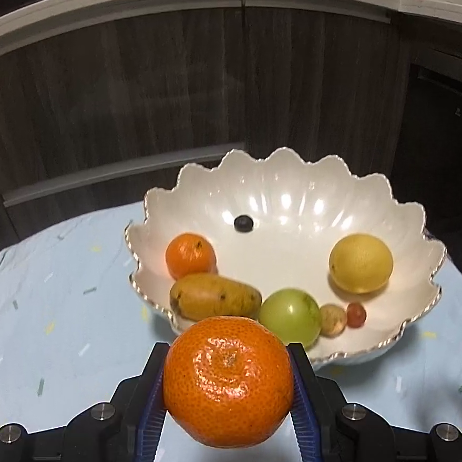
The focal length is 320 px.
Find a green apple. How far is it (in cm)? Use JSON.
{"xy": [290, 314], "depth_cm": 22.5}
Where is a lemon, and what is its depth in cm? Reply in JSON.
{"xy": [361, 264], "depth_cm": 25.4}
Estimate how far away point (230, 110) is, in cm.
61.7
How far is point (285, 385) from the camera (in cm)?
9.1
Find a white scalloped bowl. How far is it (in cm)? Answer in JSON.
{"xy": [303, 206], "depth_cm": 36.9}
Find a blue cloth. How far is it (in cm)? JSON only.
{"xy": [54, 325], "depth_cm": 27.7}
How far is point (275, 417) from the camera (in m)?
0.09
